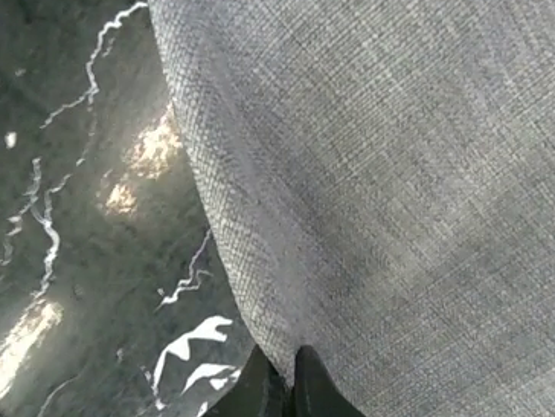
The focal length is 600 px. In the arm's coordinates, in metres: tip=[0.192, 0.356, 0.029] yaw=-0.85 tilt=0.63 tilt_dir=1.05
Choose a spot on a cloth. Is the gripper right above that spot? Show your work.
Cloth: at (481, 126)
Going straight down, the gripper lands at: (303, 330)
Offset right in the image ≈ 0.043 m
Offset up in the image ≈ 0.055 m
Image right, in the arm's axes = (cos(yaw), sin(yaw)) = (cos(-0.85), sin(-0.85)) = (0.660, -0.751)
Image up, in the arm's axes = (-sin(yaw), cos(yaw)) = (0.751, 0.660)
Move = offset right × image right + offset up × image up = 0.043 × (0.660, -0.751) + 0.055 × (0.751, 0.660) = (0.070, 0.004) m
Goal = tip + move = (0.192, 0.356) + (0.070, 0.004) = (0.262, 0.360) m
Length of the move = √(0.070² + 0.004²) = 0.070 m
Lined up (within 0.02 m)? 0.070 ≥ 0.02, so no
